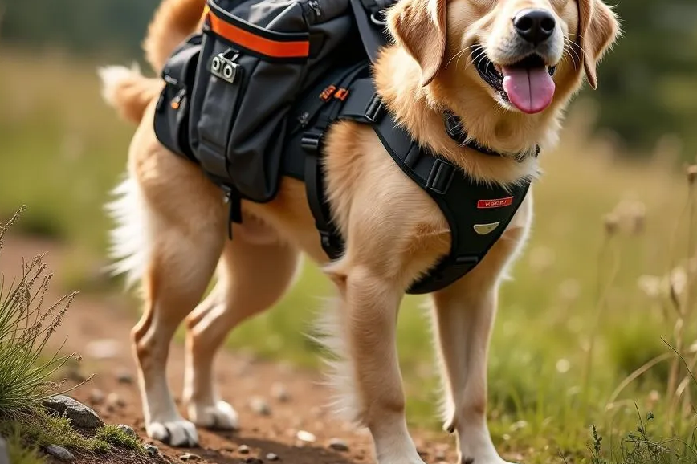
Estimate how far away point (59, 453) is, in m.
2.928
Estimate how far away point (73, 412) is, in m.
3.340
